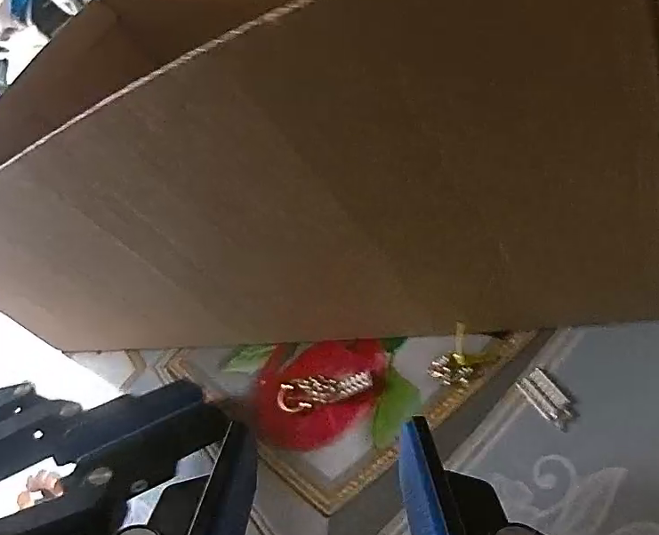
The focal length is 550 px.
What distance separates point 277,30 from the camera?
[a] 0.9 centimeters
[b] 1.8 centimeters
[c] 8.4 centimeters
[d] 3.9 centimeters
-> c
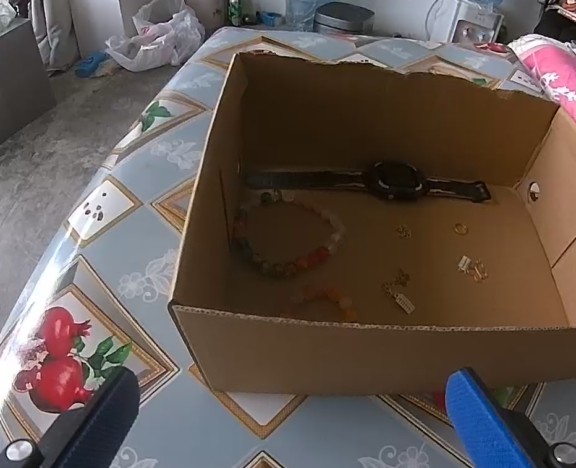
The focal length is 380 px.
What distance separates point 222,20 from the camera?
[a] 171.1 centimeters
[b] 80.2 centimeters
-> a
